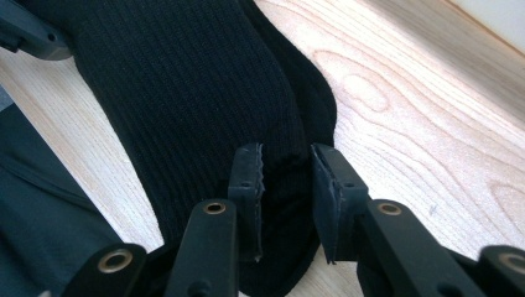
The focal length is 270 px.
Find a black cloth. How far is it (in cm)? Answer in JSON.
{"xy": [207, 87], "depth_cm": 10.6}
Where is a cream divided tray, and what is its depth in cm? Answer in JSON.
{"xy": [500, 14], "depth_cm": 11.3}
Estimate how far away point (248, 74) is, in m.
0.11
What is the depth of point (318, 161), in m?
0.08
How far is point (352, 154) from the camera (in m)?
0.12
